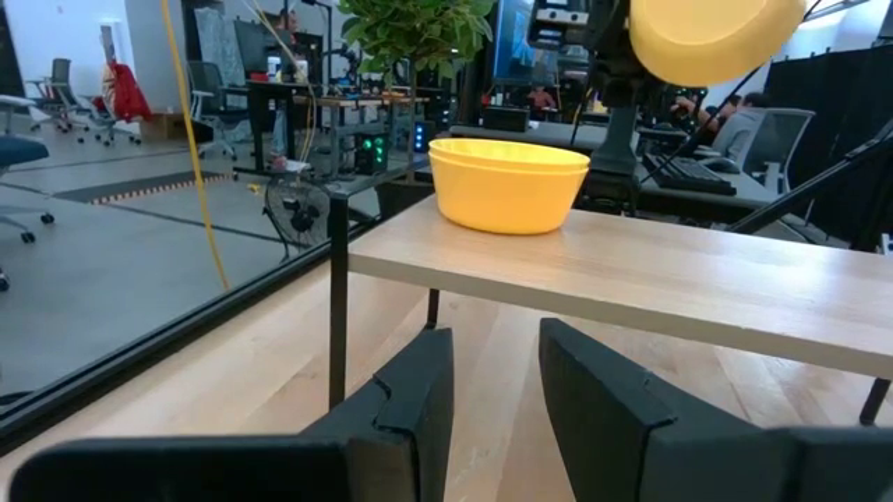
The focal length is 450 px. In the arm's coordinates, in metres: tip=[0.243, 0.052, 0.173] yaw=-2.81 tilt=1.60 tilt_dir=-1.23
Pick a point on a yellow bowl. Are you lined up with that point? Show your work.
Yellow bowl: pixel (500, 201)
Spot straight below the gripper: below the picture
Gap right in the picture ≈ 0.022 m
Gap up in the picture ≈ 0.196 m
Picture right, in the arm's axes = (cos(yaw), sin(yaw)) = (cos(-2.81), sin(-2.81)) = (-0.946, -0.326)
Picture up, in the arm's axes = (-sin(yaw), cos(yaw)) = (0.326, -0.946)
Move = gap right · picture right + gap up · picture up = 0.022 · (-0.946, -0.326) + 0.196 · (0.326, -0.946) = (0.043, -0.193) m
Target = tip + move = (0.243, 0.052) + (0.043, -0.193) = (0.286, -0.141) m
Distance to move = √(0.043² + (-0.193)²) = 0.198 m
Lined up (within 0.02 m)? 0.198 ≥ 0.02, so no
